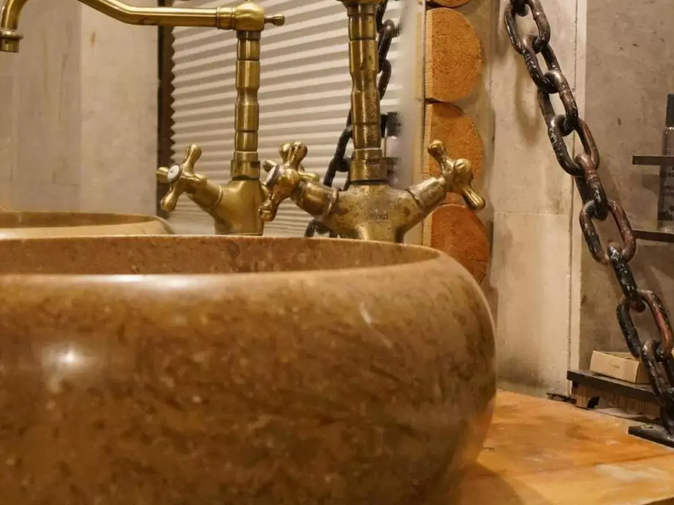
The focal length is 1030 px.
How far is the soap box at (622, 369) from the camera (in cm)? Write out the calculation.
Edge pixels: (589, 362), (648, 378)
True size ≈ 6.3 cm
Apparent size = √((648 - 589)² + (378 - 362)²) = 61 px
Depth = focal length · true size / apparent size = 1030 · 6.3 / 61 = 106.4 cm
